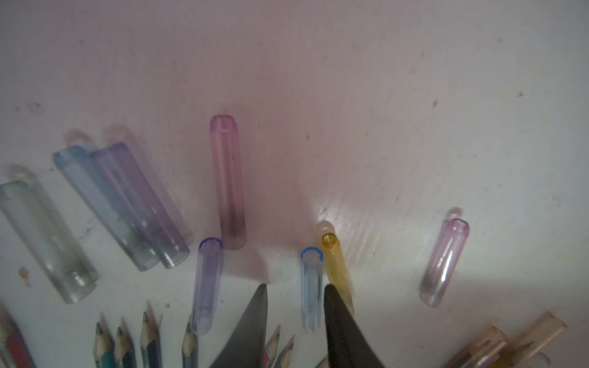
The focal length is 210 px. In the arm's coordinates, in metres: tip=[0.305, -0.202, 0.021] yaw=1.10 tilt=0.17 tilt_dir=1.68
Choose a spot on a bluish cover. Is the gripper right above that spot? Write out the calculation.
Bluish cover: at (312, 290)
Where the gripper would land: (293, 280)
Offset right in the picture ≈ 0.010 m
Offset up in the picture ≈ -0.008 m
Picture right, in the arm's axes = (cos(yaw), sin(yaw)) = (cos(1.10), sin(1.10)) = (0.454, 0.891)
Picture up, in the arm's axes = (-sin(yaw), cos(yaw)) = (-0.891, 0.454)
Move = offset right × picture right + offset up × picture up = 0.010 × (0.454, 0.891) + (-0.008) × (-0.891, 0.454) = (0.012, 0.005) m
Target = tip + move = (0.305, -0.202) + (0.012, 0.005) = (0.317, -0.197) m
Length of the move = √(0.012² + 0.005²) = 0.013 m
Lined up (within 0.02 m)? 0.013 < 0.02, so yes
